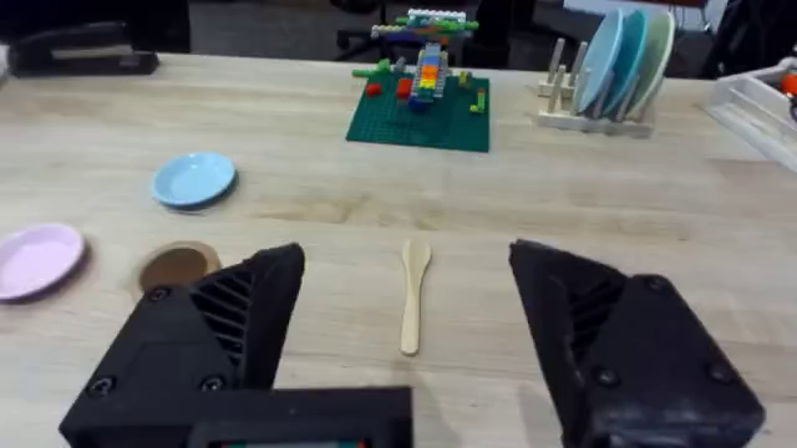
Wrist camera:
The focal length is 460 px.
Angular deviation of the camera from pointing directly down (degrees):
43 deg
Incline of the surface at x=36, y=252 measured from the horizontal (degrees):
3 deg
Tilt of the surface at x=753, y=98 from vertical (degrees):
5 deg
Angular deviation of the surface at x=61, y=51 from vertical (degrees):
1 deg
